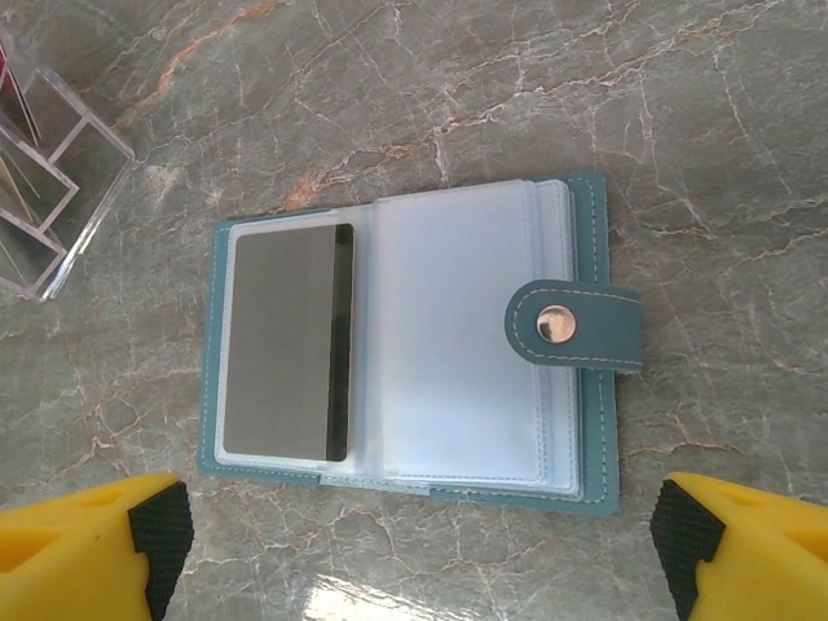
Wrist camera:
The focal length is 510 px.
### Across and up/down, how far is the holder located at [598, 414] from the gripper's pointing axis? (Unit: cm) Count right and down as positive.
5.2, 2.1

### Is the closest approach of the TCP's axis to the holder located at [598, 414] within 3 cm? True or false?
false

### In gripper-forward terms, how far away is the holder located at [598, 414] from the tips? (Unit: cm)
5.0

